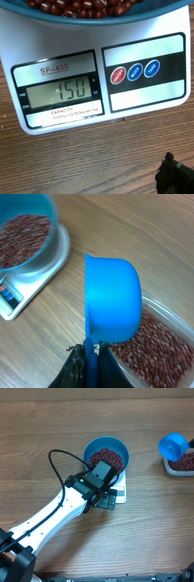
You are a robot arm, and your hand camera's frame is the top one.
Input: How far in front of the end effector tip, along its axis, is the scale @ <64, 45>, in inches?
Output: 3.1
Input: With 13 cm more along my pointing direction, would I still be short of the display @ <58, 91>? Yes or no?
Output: No
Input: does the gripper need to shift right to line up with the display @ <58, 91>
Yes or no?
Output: No
